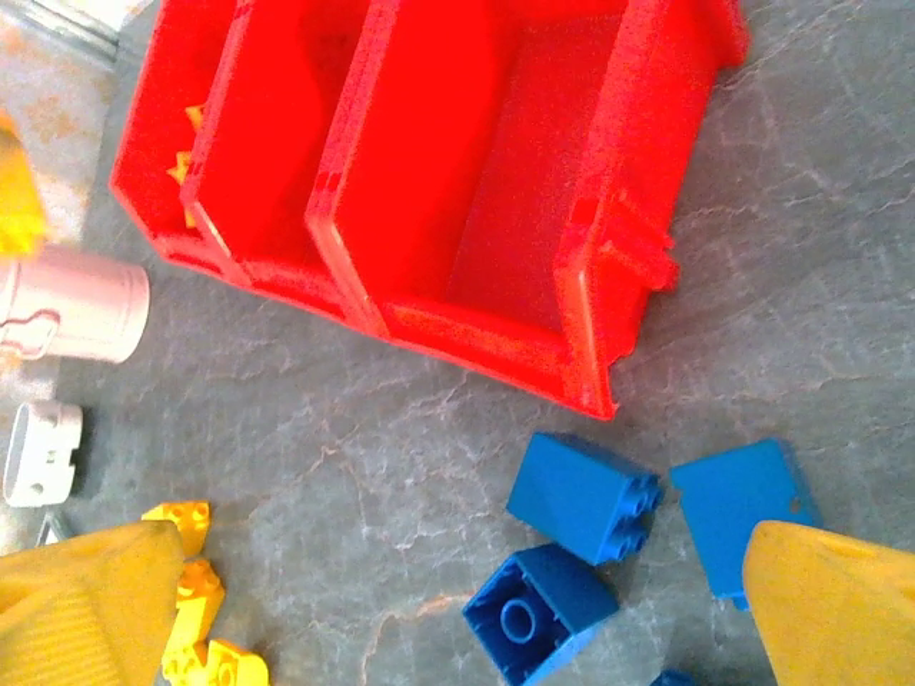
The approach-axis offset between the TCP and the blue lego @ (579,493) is 7.9cm.
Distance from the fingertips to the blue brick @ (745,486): 10.5cm.
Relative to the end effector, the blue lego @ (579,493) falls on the right.
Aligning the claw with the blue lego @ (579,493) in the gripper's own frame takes 3.9cm right and 5.8cm down.
